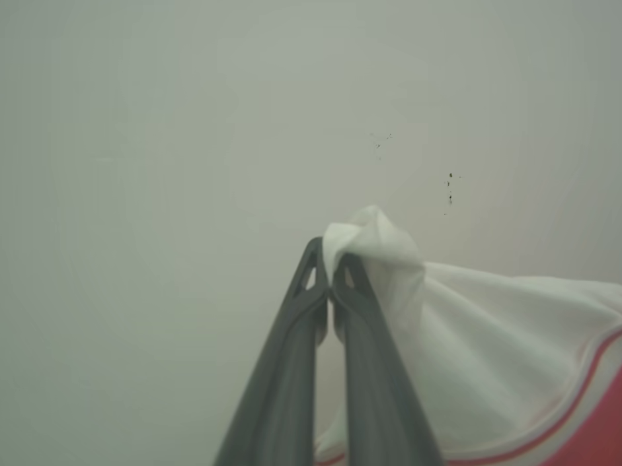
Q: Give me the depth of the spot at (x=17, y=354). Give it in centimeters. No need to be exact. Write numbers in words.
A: thirty-nine centimetres
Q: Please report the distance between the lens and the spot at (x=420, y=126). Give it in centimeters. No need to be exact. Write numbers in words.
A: thirty-nine centimetres
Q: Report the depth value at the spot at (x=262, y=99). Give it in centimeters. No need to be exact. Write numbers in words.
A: forty centimetres
